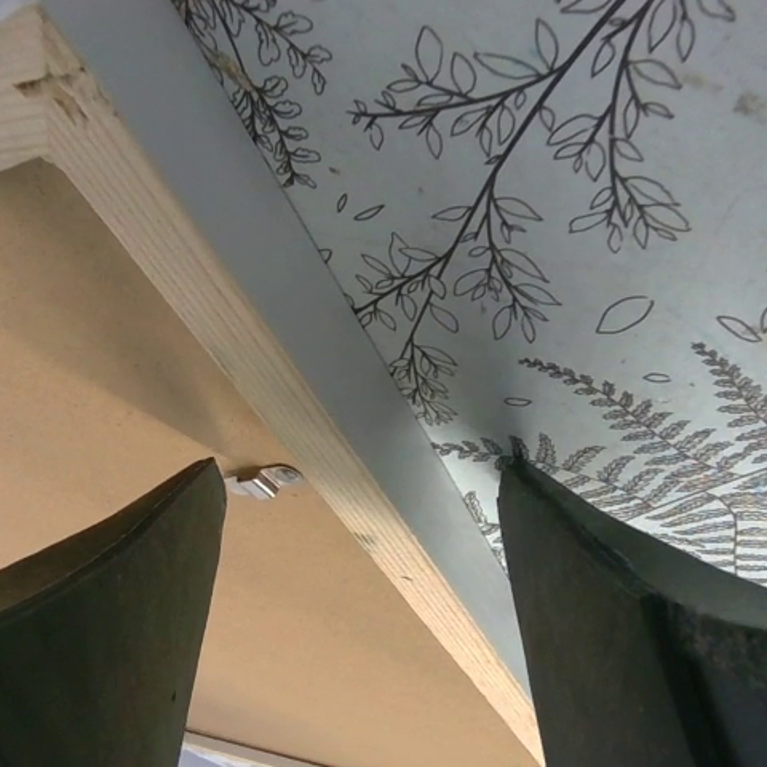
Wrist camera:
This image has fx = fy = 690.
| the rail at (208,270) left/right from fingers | Left: 22mm. |
